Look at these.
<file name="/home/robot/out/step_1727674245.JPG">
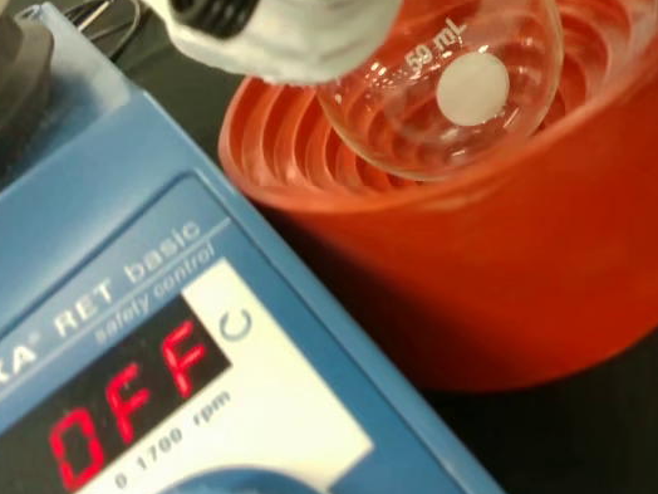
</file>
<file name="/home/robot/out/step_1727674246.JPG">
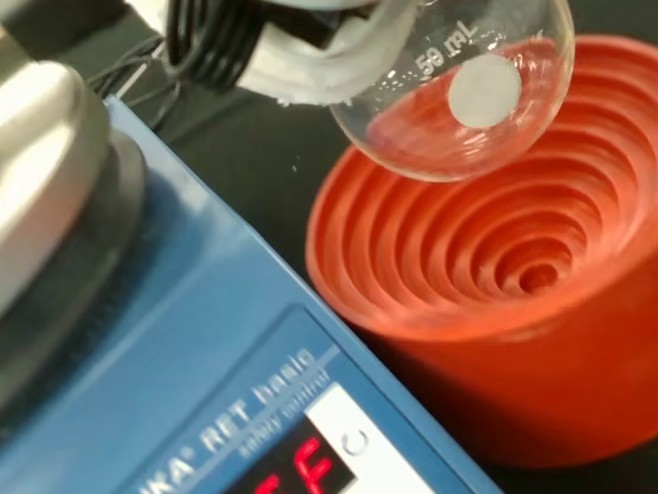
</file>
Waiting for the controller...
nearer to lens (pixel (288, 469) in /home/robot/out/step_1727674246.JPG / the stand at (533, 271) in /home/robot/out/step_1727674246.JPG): Pixel (288, 469) in /home/robot/out/step_1727674246.JPG.
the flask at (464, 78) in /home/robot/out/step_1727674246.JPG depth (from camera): 15.7 centimeters.
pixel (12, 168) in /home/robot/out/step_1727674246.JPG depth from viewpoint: 19.1 centimeters.
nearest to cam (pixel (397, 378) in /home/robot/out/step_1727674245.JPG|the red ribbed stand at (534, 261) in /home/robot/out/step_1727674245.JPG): Pixel (397, 378) in /home/robot/out/step_1727674245.JPG.
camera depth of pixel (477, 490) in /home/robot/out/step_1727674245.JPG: 9.2 centimeters.
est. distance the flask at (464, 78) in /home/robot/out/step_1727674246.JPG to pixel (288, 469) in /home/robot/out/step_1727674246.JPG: 8.5 centimeters.
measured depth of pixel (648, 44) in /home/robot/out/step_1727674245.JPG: 11.6 centimeters.
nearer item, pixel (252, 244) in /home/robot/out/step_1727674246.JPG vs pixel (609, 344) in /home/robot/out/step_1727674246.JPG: Pixel (609, 344) in /home/robot/out/step_1727674246.JPG.
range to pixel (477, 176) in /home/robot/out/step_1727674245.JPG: 11.2 centimeters.
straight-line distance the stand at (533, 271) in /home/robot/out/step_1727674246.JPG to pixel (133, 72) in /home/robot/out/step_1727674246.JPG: 34.5 centimeters.
